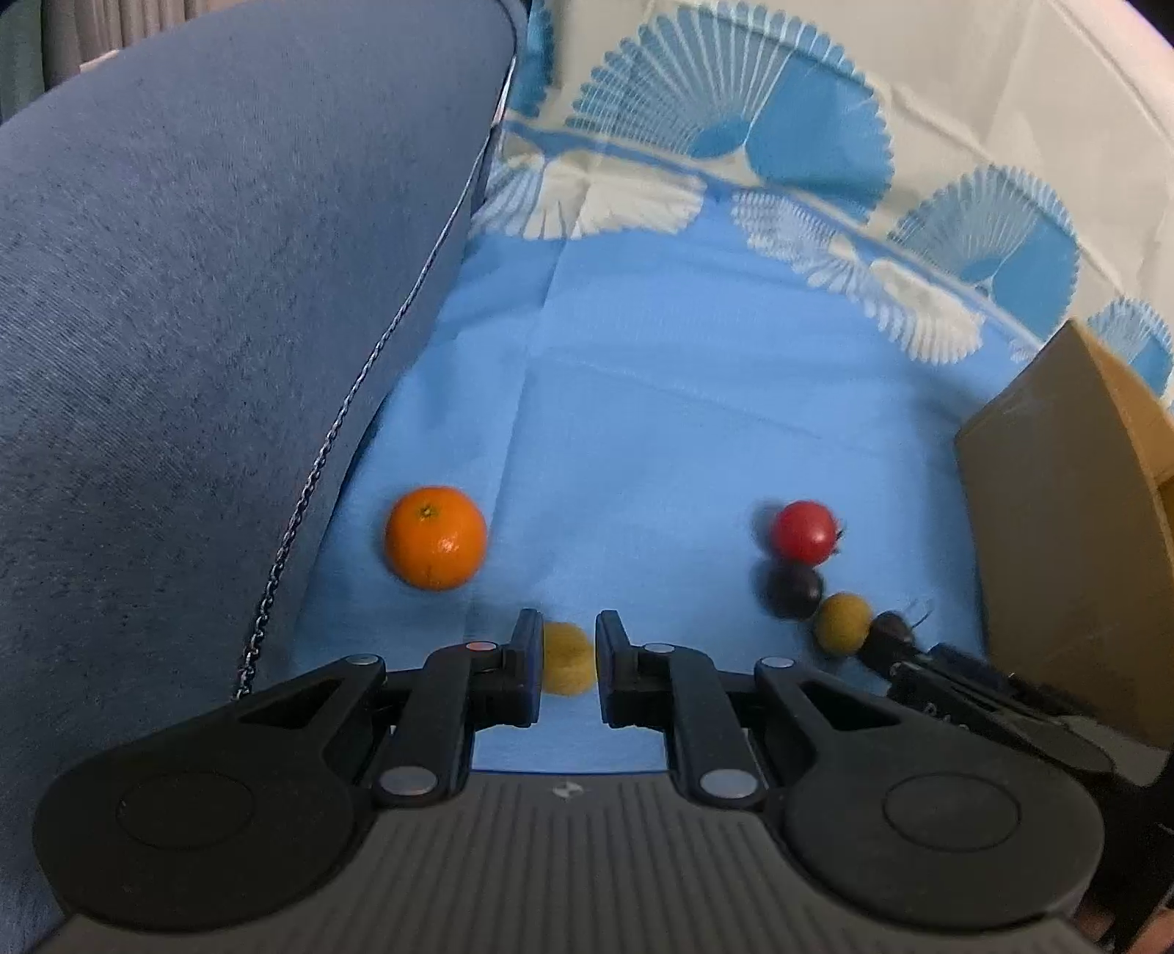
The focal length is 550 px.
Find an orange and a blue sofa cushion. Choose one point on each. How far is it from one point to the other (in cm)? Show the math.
Orange: pixel (435, 538), depth ≈ 19.0 cm
Blue sofa cushion: pixel (184, 331), depth ≈ 9.8 cm
Gap across the image ≈ 6.7 cm
Depth gap = 19.0 - 9.8 = 9.2 cm
Straight-line distance = √(gap across the image² + depth gap²) = √(6.7² + 9.2²) = 11.4 cm
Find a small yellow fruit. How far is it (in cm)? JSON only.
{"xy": [567, 659], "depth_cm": 18.4}
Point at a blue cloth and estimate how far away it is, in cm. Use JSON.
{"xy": [661, 412], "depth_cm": 27.5}
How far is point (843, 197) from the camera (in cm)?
38.4
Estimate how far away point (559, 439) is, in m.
0.255
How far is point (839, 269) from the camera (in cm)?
38.9
